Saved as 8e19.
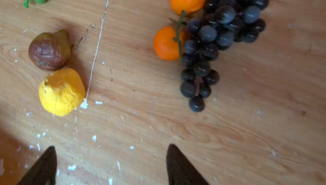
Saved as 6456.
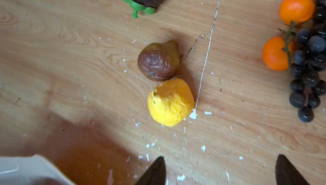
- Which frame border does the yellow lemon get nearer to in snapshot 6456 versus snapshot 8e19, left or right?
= right
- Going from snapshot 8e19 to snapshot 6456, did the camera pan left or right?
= left
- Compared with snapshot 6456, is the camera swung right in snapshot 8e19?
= yes
